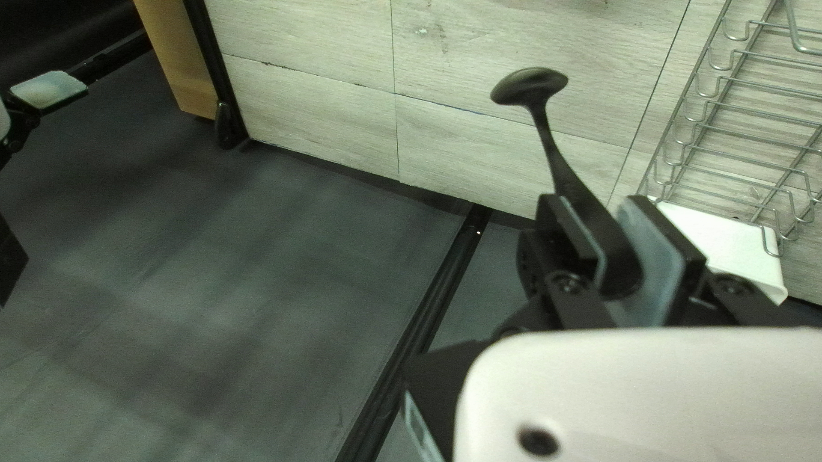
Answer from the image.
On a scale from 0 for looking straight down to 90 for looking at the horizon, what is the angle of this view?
52°
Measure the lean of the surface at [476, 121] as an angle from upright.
90°
